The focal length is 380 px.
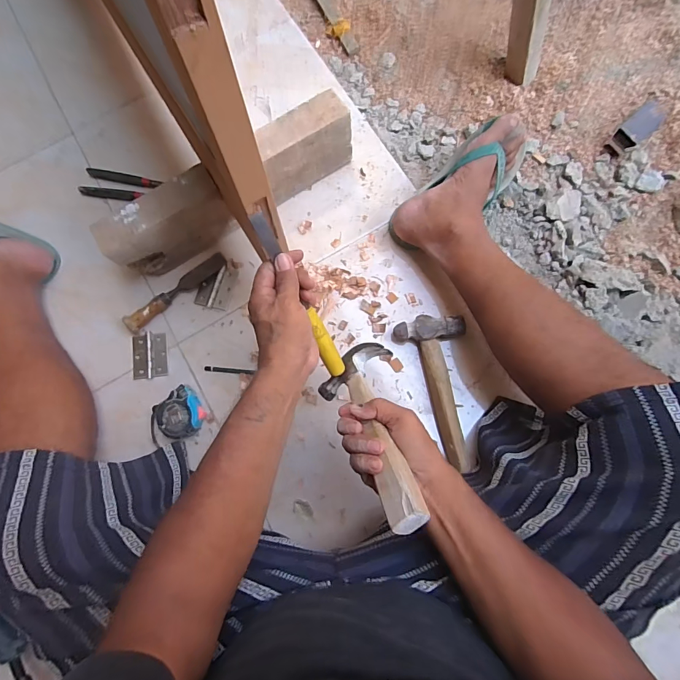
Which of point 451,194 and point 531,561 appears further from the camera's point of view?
point 451,194

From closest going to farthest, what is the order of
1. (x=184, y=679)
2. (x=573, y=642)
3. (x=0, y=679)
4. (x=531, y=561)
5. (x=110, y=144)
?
1. (x=184, y=679)
2. (x=573, y=642)
3. (x=531, y=561)
4. (x=0, y=679)
5. (x=110, y=144)

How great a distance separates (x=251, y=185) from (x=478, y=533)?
0.42m

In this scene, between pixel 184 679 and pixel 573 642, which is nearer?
pixel 184 679

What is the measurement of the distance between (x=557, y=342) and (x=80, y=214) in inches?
31.65

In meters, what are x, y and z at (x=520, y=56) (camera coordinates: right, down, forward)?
(0.328, -0.517, 0.692)

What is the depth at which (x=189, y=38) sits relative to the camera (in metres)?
0.24

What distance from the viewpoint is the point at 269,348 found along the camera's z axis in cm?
39.5

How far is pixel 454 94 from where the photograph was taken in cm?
74.0

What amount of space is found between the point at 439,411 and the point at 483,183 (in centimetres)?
36.1

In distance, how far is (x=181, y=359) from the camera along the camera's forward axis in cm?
63.9

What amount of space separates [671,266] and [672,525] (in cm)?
46.1

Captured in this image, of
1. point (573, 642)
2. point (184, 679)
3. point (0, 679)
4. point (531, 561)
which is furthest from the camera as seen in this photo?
point (0, 679)

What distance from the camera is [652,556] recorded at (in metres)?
0.36

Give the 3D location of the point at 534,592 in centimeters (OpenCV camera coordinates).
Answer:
(18.1, 23.5, 35.3)

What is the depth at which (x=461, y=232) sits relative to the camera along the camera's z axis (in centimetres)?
56.4

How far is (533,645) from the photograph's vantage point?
338mm

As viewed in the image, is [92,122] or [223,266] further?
[92,122]

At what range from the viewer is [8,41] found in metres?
0.80

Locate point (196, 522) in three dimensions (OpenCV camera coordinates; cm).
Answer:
(-12.8, 16.3, 33.8)

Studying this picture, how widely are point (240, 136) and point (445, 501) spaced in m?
0.40

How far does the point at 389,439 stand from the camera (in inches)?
16.29

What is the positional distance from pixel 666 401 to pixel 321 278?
0.48 meters
